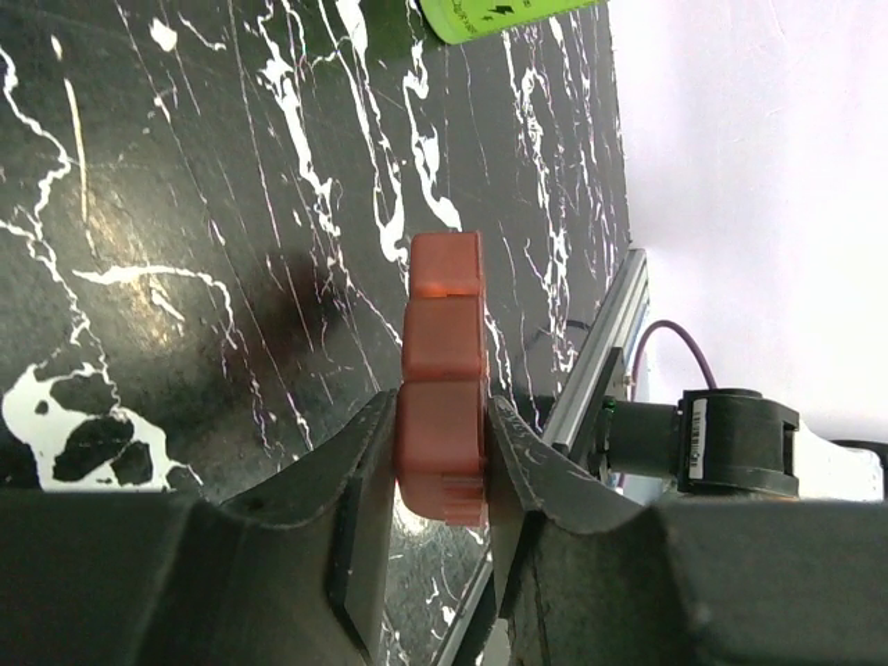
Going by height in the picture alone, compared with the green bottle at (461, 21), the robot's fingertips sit lower.
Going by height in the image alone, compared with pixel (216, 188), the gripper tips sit lower.
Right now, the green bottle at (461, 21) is 0.171 metres from the gripper tips.
